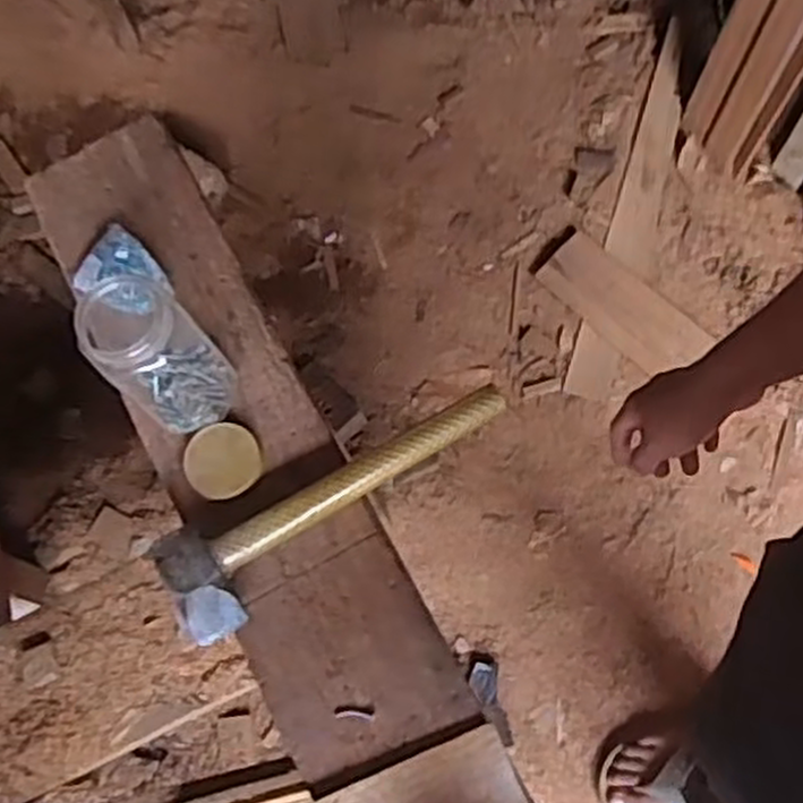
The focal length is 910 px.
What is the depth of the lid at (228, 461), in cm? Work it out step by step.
Opposite edges: (180, 461), (265, 461)
Real size across the view ≈ 6.9 cm
Apparent size = 265 − 180 = 85 px
Distance = focal length × real size ÷ apparent size = 910 × 6.9 ÷ 85 = 73.9 cm
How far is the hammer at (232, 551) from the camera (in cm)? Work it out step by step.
Opposite edges: (156, 573), (507, 409)
Real size across the view ≈ 30.3 cm
Apparent size = √((507 − 156)² + (573 − 409)²) = 387 px
Distance = focal length × real size ÷ apparent size = 910 × 30.3 ÷ 387 = 71.2 cm
